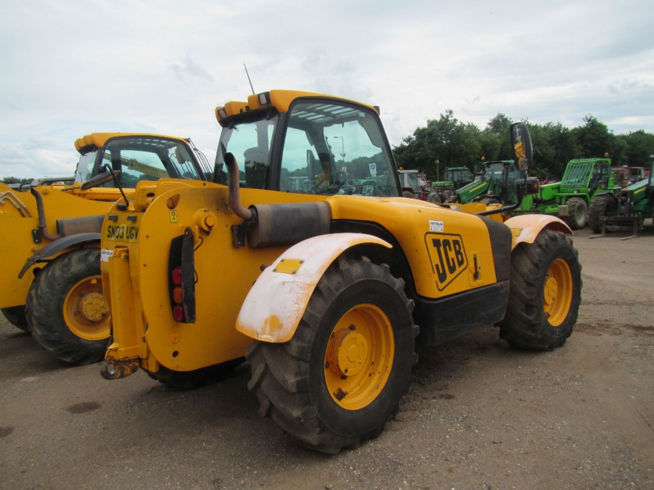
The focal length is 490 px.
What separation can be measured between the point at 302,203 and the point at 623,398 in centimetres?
263

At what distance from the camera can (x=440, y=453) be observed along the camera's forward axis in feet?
8.96

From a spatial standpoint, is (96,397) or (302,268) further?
(96,397)

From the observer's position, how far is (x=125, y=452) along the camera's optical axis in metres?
2.91

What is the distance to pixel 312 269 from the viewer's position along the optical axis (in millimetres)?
2600

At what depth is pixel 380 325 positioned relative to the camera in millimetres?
3031

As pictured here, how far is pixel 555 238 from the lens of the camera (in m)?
4.49

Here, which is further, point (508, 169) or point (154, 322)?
point (508, 169)

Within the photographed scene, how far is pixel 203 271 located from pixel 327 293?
0.77 metres

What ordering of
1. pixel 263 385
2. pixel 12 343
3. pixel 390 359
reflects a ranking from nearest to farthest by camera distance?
pixel 263 385 < pixel 390 359 < pixel 12 343

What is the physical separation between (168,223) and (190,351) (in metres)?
0.77

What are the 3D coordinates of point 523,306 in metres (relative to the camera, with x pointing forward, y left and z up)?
(4.21, -1.70, -0.53)

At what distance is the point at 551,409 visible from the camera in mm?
3258

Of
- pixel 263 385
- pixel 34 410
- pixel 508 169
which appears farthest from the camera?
pixel 508 169

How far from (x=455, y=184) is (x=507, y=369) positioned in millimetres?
22213

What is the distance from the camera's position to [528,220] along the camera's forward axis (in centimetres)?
459

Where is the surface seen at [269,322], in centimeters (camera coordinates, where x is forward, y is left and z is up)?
(249, 29, -40)

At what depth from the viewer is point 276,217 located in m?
3.00

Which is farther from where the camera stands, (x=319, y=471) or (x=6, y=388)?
(x=6, y=388)

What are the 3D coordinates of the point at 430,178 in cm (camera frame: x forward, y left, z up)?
(4031, -855, 554)

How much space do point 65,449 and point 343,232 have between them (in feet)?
7.27

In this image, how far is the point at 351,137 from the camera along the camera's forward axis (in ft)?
12.9

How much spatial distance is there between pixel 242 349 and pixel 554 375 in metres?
2.50
